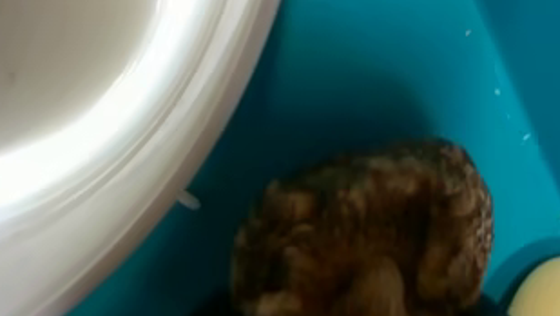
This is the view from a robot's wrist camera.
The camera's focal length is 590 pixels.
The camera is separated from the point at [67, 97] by 9.6 centimetres.
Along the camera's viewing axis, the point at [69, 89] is 9.5 centimetres out.
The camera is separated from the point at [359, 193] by 7.7 centimetres.
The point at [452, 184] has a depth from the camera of 7.8 centimetres.
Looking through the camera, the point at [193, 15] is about 8.9 centimetres away.
